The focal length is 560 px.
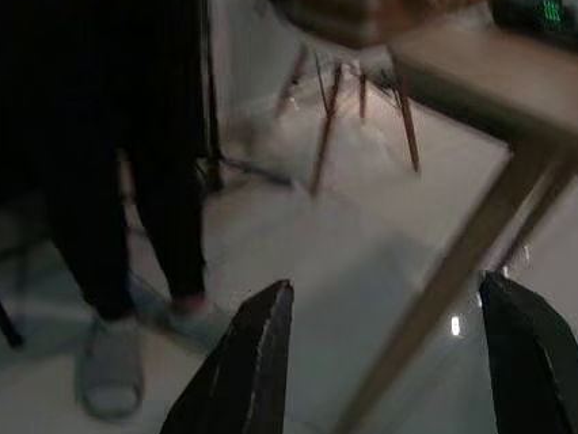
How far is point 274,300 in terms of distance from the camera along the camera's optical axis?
0.318 ft

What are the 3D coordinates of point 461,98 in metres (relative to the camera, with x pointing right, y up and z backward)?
(0.141, 0.097, -0.448)

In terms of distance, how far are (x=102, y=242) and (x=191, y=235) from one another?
0.533ft

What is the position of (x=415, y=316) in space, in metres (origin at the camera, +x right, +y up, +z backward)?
(0.166, -0.131, -0.718)

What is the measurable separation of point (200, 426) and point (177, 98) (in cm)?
84.6

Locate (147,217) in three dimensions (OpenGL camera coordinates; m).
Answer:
(-0.243, -0.002, -1.001)

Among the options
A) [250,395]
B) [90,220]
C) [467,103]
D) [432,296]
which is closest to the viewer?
[250,395]

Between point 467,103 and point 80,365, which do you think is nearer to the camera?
point 467,103

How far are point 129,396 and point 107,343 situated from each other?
10.7 cm

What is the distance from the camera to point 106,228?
0.916m

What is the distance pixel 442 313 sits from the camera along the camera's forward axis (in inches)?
27.17

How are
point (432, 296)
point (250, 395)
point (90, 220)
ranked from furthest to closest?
point (90, 220) → point (432, 296) → point (250, 395)

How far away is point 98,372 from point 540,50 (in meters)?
0.857

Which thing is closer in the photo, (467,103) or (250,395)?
(250,395)

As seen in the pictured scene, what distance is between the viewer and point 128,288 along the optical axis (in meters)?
1.030

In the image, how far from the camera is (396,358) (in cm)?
76.6

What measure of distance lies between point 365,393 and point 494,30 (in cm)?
54.5

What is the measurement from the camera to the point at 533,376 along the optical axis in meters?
0.078

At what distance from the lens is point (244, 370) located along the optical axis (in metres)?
0.080

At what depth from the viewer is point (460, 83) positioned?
44.4cm

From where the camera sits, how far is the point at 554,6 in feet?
1.710

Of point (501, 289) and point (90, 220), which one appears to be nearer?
point (501, 289)

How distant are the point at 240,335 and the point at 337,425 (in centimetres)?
88.9
